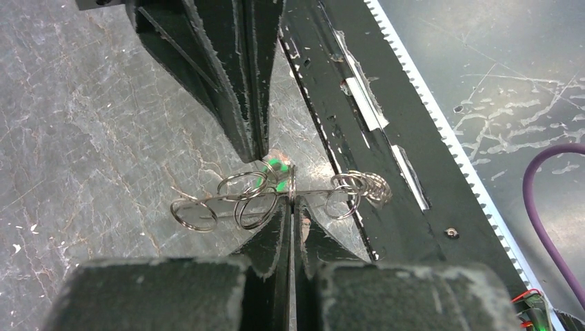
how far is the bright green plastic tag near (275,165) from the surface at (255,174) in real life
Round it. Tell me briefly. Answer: About 0.02 m, straight-line.
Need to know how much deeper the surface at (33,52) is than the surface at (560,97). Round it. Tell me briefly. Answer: Just about 0.09 m.
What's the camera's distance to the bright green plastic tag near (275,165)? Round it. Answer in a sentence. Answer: Its depth is about 0.32 m.
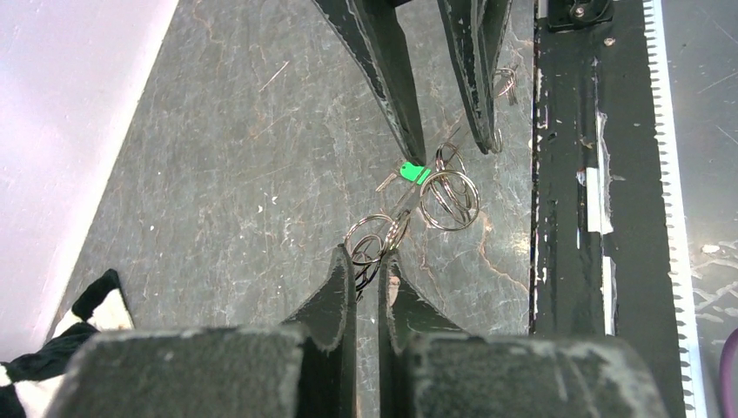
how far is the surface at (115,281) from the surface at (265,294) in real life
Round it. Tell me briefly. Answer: About 0.27 m, straight-line.
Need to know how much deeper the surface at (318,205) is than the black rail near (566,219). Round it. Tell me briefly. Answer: Just about 0.11 m.
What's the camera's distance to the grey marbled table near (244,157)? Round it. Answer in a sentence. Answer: Its depth is about 0.57 m.
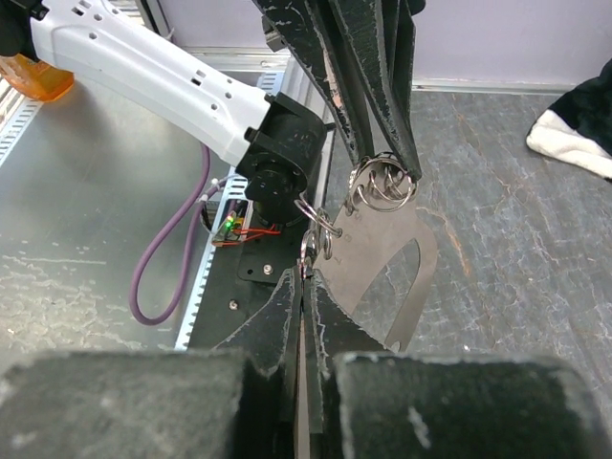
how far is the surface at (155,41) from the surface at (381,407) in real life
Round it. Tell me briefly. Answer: About 0.39 m, straight-line.
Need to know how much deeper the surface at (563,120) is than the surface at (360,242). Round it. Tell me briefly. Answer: Just about 0.35 m.
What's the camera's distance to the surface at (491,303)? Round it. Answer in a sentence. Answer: Its depth is about 0.42 m.
